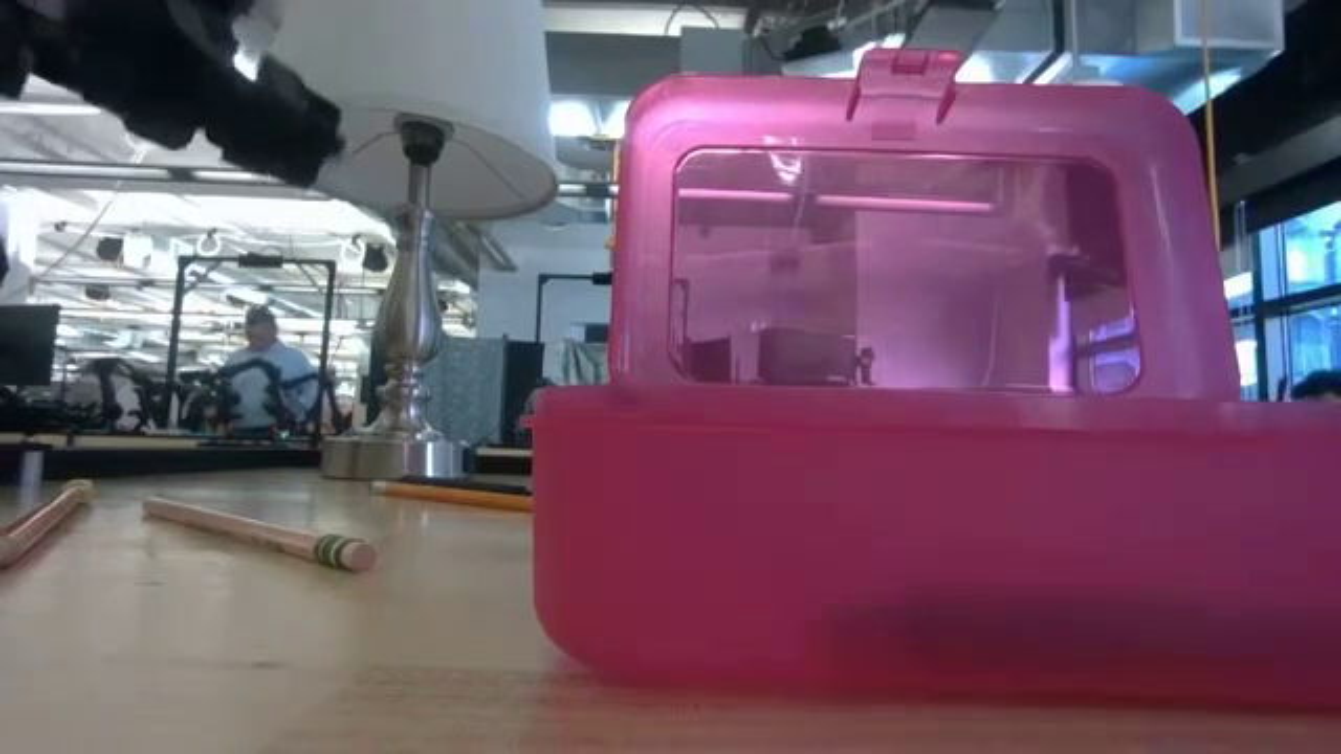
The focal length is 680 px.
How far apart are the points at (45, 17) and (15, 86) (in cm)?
15.0
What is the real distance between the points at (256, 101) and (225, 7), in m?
0.10
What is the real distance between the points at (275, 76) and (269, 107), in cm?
6.6
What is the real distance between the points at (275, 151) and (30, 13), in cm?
9.4
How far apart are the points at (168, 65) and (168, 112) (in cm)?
2.4
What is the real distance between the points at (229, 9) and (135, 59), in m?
0.08
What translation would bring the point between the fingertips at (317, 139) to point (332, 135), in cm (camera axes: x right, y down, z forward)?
0.0, -0.7, 1.3
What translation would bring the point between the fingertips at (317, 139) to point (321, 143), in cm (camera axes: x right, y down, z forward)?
-0.5, -0.3, 1.4
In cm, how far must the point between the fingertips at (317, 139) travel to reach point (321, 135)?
1.7
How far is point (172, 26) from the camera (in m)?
0.29
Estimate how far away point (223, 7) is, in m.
0.34
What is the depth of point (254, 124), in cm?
29.5
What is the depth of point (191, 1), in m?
0.33
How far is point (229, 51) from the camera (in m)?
0.35
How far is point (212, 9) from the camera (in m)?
0.34
